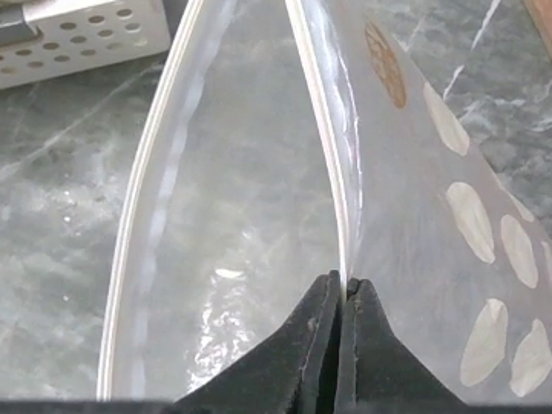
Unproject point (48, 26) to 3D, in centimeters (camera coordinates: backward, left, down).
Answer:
(-34.6, 11.1, -8.9)

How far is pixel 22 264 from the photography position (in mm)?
386

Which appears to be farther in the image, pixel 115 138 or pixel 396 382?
pixel 115 138

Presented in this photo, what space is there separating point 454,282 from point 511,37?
0.271 meters

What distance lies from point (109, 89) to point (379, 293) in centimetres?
30.1

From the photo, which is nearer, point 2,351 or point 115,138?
point 2,351

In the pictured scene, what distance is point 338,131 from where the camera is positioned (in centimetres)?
15.2

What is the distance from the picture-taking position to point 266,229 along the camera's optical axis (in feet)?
0.698

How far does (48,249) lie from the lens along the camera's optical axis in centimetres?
38.7

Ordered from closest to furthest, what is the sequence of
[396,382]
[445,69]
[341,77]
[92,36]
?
1. [396,382]
2. [341,77]
3. [92,36]
4. [445,69]

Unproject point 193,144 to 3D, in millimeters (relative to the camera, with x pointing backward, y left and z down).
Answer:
(-196, 23, -18)

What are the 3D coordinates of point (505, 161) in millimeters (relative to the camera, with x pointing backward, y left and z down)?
(-380, -136, -27)

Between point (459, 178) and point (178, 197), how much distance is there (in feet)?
0.280

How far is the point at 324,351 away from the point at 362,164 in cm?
6.5

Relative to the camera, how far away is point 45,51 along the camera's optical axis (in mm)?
375

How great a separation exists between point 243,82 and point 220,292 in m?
0.067

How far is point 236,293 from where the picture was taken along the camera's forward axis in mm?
215

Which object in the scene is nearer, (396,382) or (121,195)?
(396,382)

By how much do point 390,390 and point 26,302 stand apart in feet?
1.093

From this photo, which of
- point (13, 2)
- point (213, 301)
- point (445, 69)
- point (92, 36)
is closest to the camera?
point (213, 301)

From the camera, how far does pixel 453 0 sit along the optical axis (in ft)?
1.352

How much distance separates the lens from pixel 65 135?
405 mm

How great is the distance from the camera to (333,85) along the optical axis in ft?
0.516
